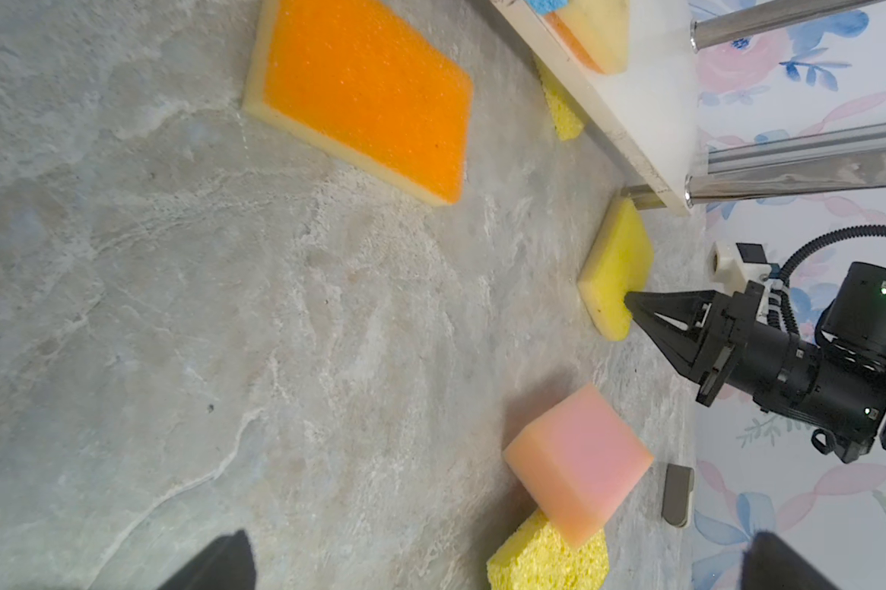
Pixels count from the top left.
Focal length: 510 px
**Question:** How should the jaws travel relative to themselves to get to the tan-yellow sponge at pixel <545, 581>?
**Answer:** 1.3 inches right, 8.4 inches down, 5.4 inches forward

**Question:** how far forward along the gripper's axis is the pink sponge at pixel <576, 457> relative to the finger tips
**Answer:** about 7.2 inches

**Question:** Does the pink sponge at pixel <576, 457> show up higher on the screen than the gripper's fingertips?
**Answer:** yes

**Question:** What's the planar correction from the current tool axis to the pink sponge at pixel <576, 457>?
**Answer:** 2.2 inches right, 6.4 inches down

